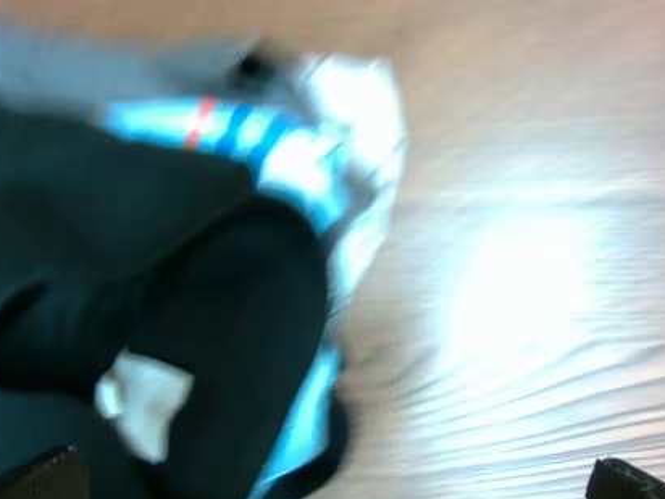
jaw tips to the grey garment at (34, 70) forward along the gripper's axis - 10.2 inches
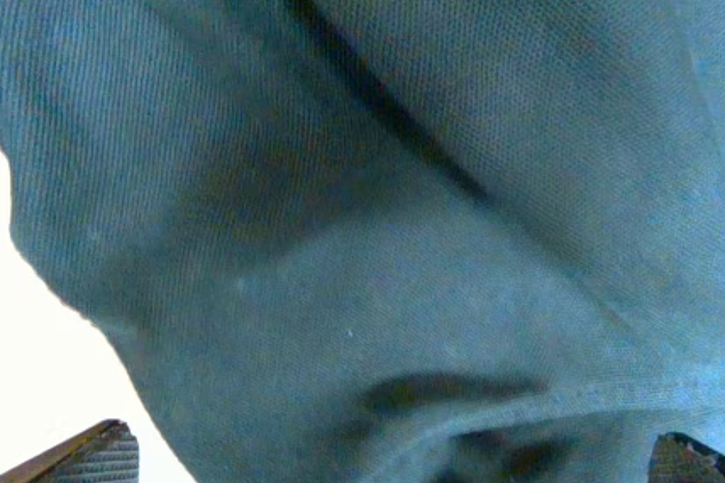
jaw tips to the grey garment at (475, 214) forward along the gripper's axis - 1.7 inches
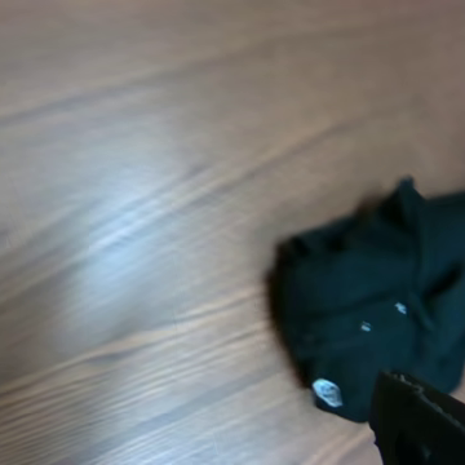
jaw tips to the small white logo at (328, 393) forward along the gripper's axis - 7.3 inches
